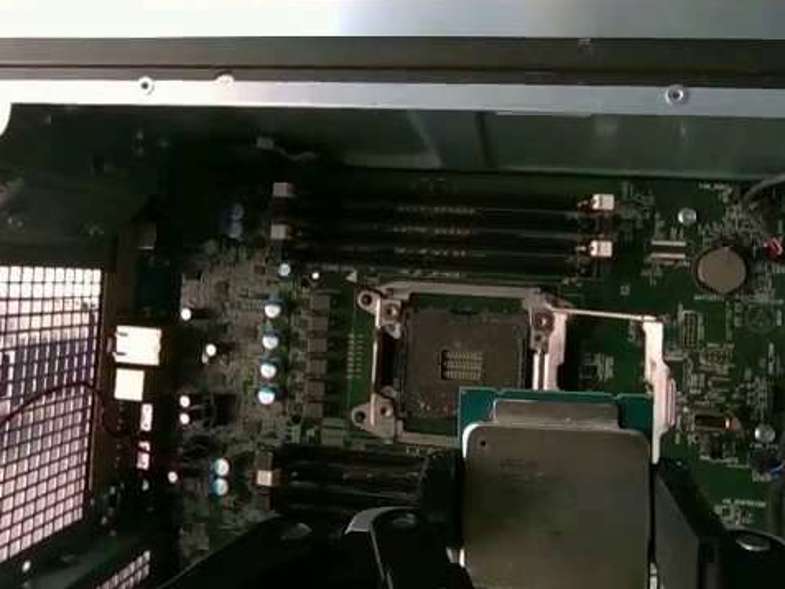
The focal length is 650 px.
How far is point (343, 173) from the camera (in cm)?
31.8
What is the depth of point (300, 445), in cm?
30.9
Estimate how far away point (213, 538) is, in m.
0.31
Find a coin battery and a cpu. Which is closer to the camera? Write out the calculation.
Coin battery: pixel (718, 267), depth ≈ 28.3 cm
Cpu: pixel (557, 492), depth ≈ 14.8 cm
Compare the depths: 14.8 < 28.3
Answer: cpu
